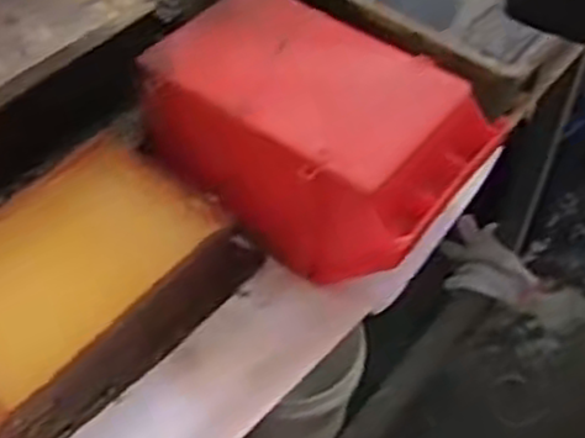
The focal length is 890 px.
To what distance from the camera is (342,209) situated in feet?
1.945

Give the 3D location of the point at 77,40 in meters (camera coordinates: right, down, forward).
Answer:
(-0.169, -0.141, 0.698)

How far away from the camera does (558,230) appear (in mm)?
1834

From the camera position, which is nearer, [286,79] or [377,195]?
[377,195]

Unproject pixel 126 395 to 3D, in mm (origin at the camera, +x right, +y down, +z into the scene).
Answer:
(-108, 114, 601)

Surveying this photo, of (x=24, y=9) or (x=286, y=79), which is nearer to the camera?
(x=286, y=79)

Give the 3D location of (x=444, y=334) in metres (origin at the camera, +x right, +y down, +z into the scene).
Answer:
(0.259, 0.194, 1.533)

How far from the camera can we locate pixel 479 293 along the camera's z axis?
5.111ft

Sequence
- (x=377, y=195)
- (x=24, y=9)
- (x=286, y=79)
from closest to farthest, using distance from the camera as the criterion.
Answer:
(x=377, y=195), (x=286, y=79), (x=24, y=9)

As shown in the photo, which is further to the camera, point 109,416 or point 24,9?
point 24,9

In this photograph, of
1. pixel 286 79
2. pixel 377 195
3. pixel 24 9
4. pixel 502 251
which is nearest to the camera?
pixel 377 195

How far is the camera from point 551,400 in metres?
1.637

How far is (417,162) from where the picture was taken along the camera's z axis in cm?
60.3

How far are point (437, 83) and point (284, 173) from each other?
13.0 cm

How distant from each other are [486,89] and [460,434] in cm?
86.7

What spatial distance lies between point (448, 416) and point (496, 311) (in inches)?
8.09

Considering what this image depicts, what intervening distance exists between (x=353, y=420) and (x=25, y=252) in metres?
0.901

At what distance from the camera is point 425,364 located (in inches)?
58.84

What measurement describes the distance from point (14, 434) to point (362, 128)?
28.7cm

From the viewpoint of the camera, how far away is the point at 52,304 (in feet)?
1.919

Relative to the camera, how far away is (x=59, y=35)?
27.49 inches

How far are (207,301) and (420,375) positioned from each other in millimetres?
904

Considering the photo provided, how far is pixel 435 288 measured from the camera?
60.73 inches
